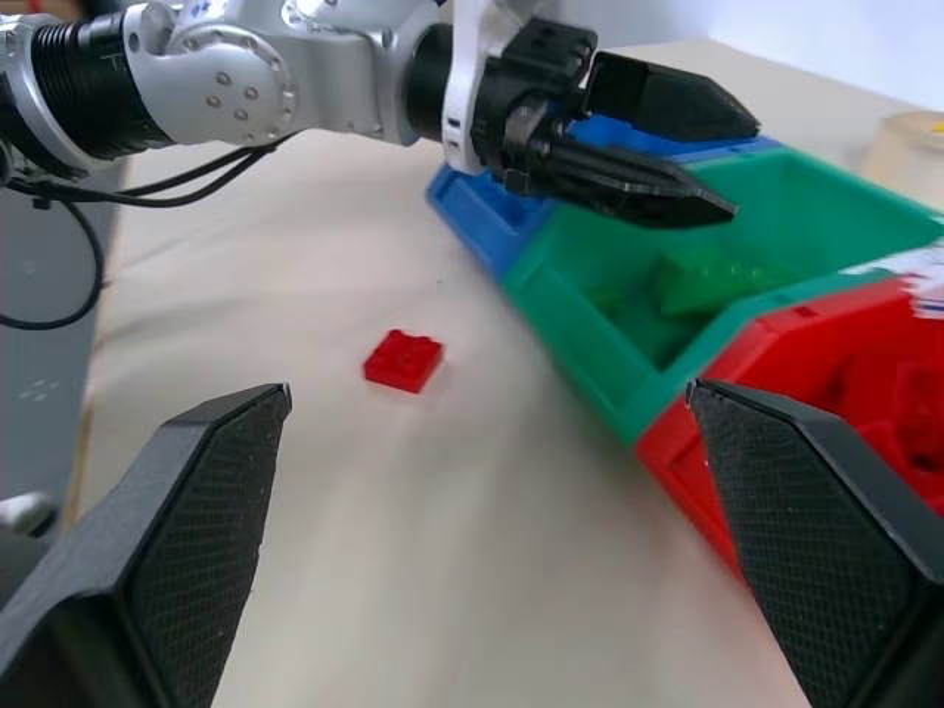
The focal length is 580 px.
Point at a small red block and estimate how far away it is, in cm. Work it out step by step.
Pixel: (406, 360)
Endpoints: (374, 351), (437, 371)
Apparent size = sqrt((437 - 374)^2 + (371 - 351)^2) = 66 px
True size ≈ 3.4 cm
Depth = focal length * true size / apparent size = 580 * 3.4 / 66 = 29.9 cm
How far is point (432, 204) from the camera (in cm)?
37.2
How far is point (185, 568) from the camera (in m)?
0.064
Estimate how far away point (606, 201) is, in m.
0.211
